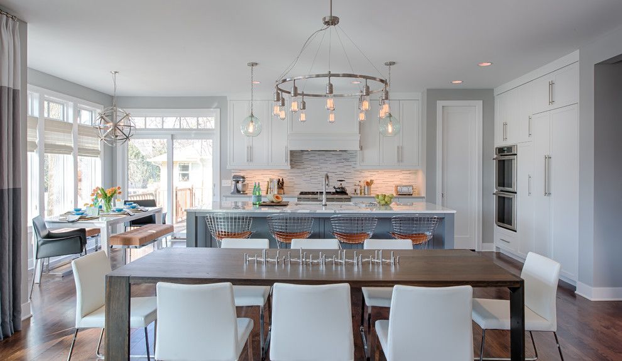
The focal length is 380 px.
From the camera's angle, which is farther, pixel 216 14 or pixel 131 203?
pixel 131 203

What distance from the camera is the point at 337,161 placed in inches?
275

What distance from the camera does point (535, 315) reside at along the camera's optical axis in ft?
7.57

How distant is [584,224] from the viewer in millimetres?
4031

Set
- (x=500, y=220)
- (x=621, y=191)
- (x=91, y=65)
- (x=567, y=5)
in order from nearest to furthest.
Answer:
1. (x=567, y=5)
2. (x=621, y=191)
3. (x=91, y=65)
4. (x=500, y=220)

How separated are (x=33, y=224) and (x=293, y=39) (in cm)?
341

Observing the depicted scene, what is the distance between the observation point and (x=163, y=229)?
5246 mm

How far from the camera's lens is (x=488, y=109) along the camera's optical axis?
20.3ft

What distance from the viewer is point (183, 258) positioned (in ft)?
8.40

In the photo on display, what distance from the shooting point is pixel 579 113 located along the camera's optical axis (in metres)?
4.10

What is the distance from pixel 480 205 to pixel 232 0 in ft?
16.3

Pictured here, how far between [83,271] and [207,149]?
15.7 feet

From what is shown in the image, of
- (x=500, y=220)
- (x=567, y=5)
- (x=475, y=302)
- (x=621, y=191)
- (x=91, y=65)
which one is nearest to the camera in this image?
(x=475, y=302)

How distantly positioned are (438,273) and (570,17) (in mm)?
2728

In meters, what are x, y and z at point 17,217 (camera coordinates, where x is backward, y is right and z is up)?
(-3.16, -2.43, -0.30)

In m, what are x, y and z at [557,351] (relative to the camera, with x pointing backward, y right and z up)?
(-2.77, 1.79, -1.23)

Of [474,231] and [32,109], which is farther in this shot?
[474,231]

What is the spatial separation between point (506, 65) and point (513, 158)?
142cm

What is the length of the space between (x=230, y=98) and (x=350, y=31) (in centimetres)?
347

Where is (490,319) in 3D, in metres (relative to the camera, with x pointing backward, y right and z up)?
(-2.25, 1.05, -0.82)

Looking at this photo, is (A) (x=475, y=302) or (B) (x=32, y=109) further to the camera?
(B) (x=32, y=109)

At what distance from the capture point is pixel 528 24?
3469 mm

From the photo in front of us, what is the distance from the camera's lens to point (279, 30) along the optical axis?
11.9 ft
